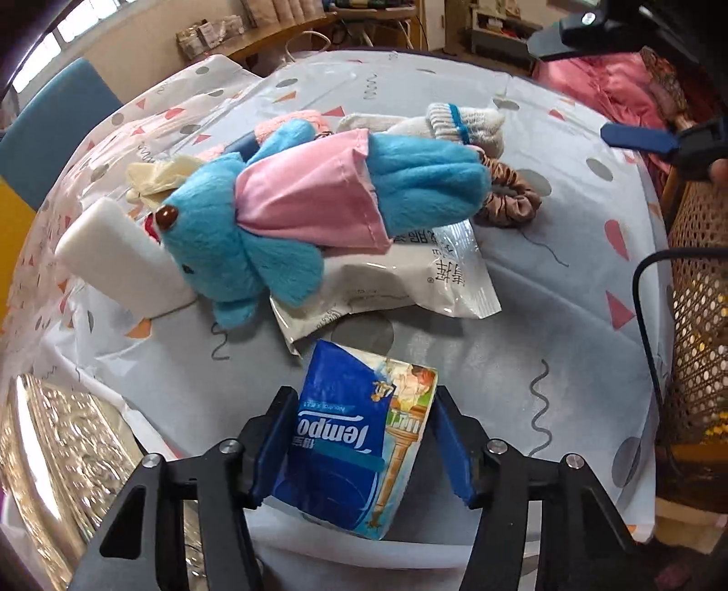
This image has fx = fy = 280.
Input: Kindly provide the distance between the spot at [355, 414] and the spot at [353, 190]. (Unit: inches)
Output: approximately 3.2 inches
Input: Depth to the spot at [540, 406], please. (Unit: inches)
Output: approximately 4.5 inches
Input: Tell me the distance from the camera to the spot at [353, 190]. (Unit: inches)
Output: approximately 3.6 inches
Input: What's the camera's distance to the spot at [355, 414]? (Unit: inches)
Output: approximately 4.0 inches
Input: need distance the spot at [440, 471] to the spot at [540, 406]
(Unit: inches)
Output: approximately 2.3 inches
